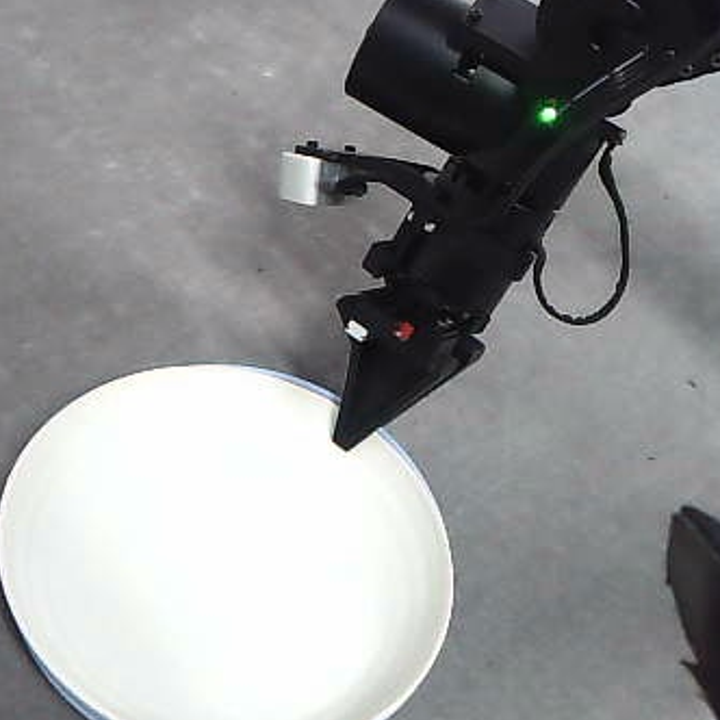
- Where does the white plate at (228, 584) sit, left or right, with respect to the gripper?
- The white plate lies to the gripper's left.
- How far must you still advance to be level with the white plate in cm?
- The remaining forward travel before the fingers are even with the white plate is 27.6 cm.
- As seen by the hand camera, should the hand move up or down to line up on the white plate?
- To be aimed dead at the white plate, I should move in my camera view down.
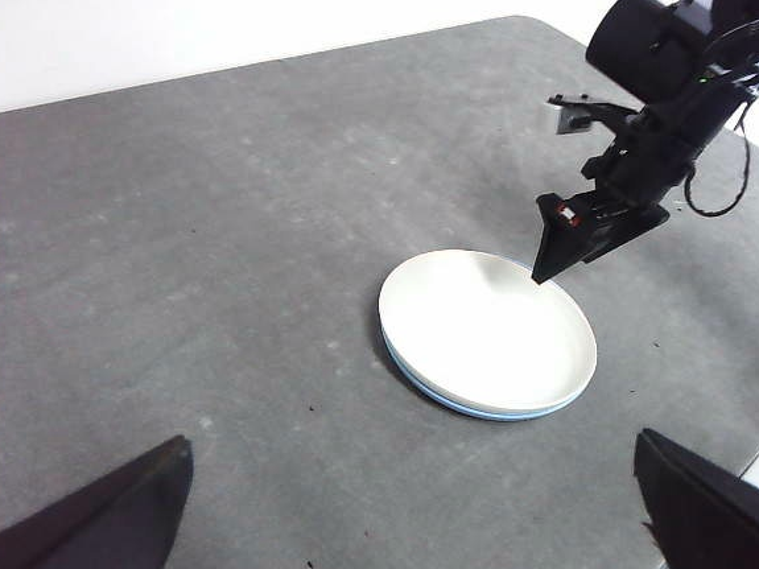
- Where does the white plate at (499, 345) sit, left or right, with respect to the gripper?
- The white plate lies to the gripper's right.
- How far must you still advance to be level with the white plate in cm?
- The remaining forward travel before the fingers are even with the white plate is 40.1 cm.
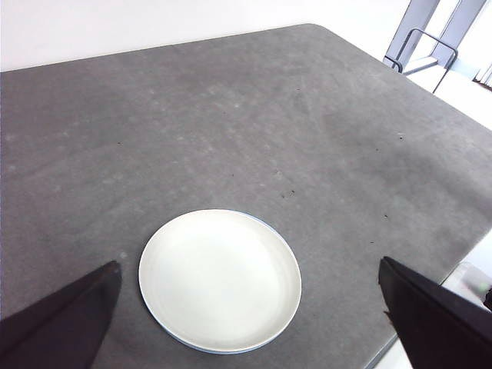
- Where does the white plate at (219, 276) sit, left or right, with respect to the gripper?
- The white plate lies to the gripper's left.
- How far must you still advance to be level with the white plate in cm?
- The remaining forward travel before the fingers are even with the white plate is 28.8 cm.
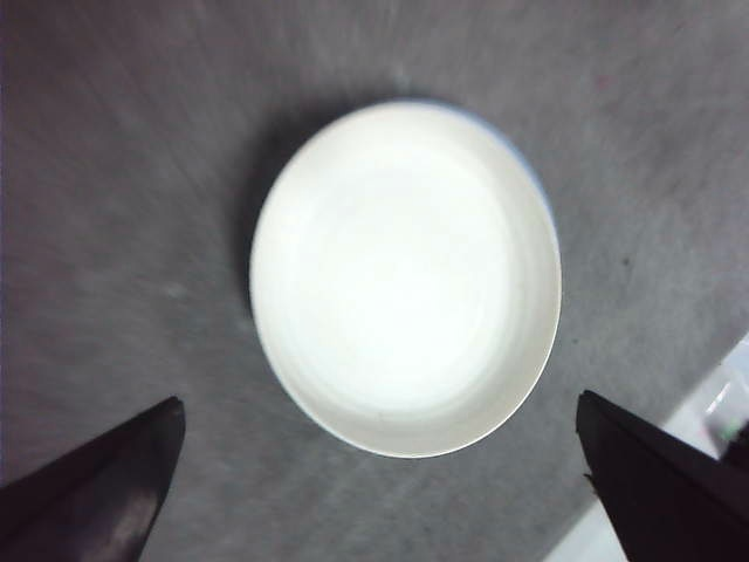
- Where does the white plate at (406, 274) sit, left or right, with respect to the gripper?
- The white plate lies to the gripper's right.
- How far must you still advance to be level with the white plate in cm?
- The remaining forward travel before the fingers are even with the white plate is 21.6 cm.
